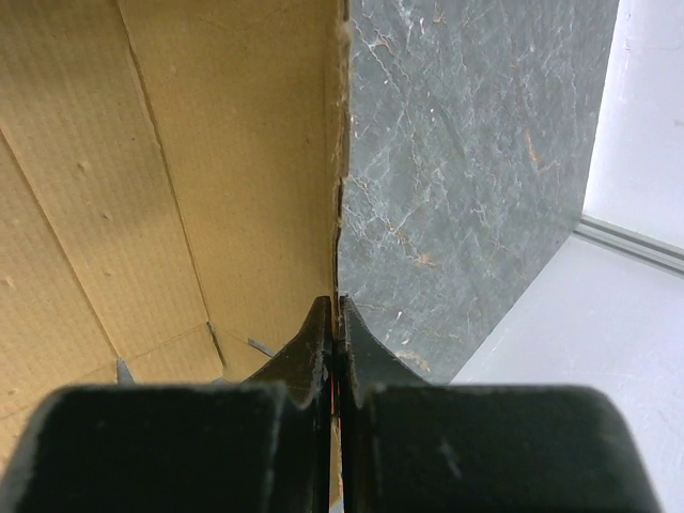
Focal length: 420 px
Prompt: Depth estimate for pixel (599,88), please. Give it in cm.
Response: 48.4 centimetres

Prompt: What's the range from the camera to pixel (362,143) in cm?
Response: 26.6 centimetres

Prompt: What is the distance between the camera and pixel (44,106) in cm?
Response: 15.0 centimetres

Prompt: Is it pixel (654,431) or pixel (241,205) that's farther from the camera?
Response: pixel (654,431)

Prompt: What is the Euclidean distance between pixel (599,88) and pixel (615,150) in cm?
Response: 12.6 centimetres

Prompt: Say whether pixel (254,16) is located less than 28 centimetres from the camera that shot this.
Response: yes

Prompt: camera to pixel (615,150) distance pls
Give it in cm.
Response: 57.1 centimetres

